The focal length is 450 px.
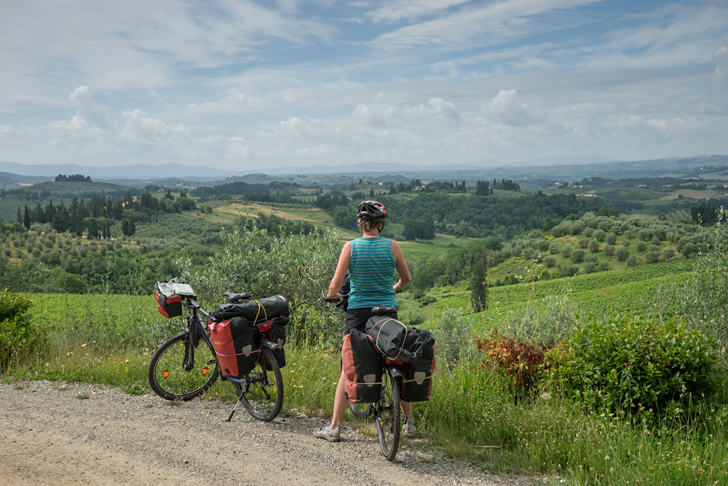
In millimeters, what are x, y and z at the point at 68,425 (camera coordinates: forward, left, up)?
(4426, 2894, -1780)

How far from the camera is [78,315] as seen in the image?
11359 millimetres

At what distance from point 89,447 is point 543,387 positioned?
13.8ft

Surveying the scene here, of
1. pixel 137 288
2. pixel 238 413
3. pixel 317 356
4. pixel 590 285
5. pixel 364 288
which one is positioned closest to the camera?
pixel 364 288

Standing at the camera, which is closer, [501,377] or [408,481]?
[408,481]

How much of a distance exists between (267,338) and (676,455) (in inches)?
140

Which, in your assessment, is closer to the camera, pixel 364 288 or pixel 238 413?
pixel 364 288

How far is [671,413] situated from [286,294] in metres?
7.48

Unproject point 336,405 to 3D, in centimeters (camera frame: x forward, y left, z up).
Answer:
(412, 25, -148)

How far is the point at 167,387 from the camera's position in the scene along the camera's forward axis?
17.1ft

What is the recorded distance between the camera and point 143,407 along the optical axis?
16.1 feet

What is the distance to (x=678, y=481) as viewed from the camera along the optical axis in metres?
3.02

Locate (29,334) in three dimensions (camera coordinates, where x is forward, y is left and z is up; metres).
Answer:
(6.60, 4.88, -1.33)

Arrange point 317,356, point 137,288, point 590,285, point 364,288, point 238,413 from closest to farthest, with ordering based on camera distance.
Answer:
point 364,288 < point 238,413 < point 317,356 < point 137,288 < point 590,285

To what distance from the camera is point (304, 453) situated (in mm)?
3855

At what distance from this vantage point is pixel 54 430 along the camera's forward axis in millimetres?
4305

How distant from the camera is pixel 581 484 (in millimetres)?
3129

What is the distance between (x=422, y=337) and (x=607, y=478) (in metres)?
1.57

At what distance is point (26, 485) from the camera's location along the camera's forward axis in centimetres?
330

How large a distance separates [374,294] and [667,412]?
8.72ft

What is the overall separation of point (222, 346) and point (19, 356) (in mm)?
3851

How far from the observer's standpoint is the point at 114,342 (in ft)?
27.9

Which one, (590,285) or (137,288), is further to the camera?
(590,285)
